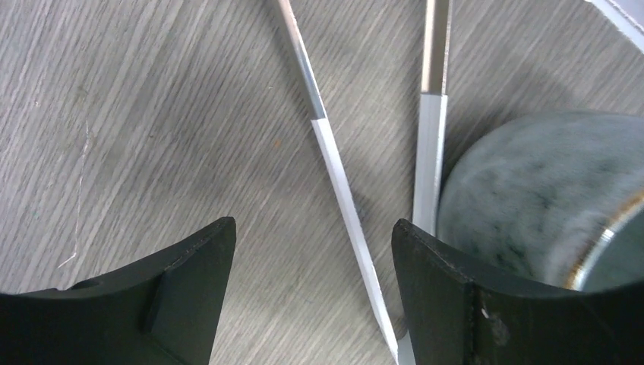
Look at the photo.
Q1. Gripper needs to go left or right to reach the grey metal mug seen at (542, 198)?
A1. right

